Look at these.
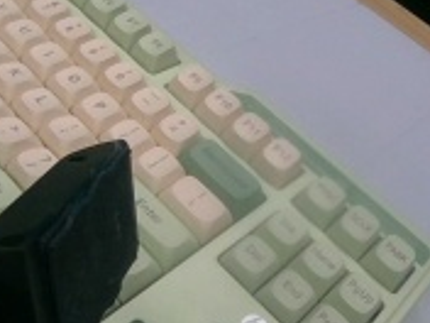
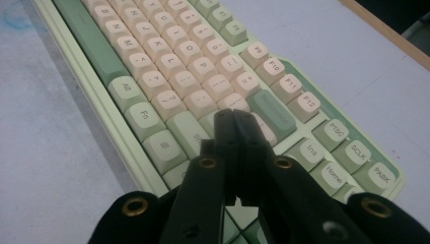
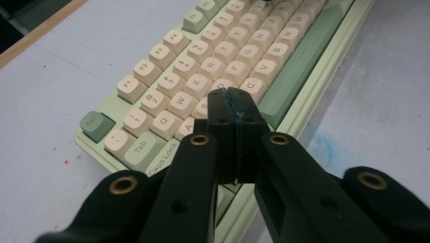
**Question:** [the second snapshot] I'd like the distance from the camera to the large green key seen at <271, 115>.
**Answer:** 148mm

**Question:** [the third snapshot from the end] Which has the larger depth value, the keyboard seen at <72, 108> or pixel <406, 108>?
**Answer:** pixel <406, 108>

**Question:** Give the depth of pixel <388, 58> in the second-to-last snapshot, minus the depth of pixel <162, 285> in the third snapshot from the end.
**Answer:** 102mm

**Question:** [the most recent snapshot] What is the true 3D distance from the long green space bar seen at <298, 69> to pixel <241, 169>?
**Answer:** 97mm

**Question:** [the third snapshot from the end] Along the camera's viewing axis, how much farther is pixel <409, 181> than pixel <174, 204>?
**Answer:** 97mm

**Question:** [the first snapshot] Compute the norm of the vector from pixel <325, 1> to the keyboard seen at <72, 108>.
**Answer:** 284mm

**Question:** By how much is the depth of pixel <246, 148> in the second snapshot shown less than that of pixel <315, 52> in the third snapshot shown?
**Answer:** 77mm

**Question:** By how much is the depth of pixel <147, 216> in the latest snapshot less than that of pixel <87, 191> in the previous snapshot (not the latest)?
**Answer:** 70mm

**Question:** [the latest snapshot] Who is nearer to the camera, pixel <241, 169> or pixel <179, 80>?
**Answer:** pixel <241, 169>

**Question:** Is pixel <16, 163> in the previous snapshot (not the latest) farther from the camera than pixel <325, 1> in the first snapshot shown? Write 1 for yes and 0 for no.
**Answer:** 0

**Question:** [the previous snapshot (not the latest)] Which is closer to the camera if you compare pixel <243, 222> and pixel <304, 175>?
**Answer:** pixel <304, 175>

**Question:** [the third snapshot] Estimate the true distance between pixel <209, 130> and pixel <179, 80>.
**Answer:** 89mm

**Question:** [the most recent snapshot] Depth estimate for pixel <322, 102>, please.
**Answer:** 165mm

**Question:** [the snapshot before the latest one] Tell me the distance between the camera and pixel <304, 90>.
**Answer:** 172mm

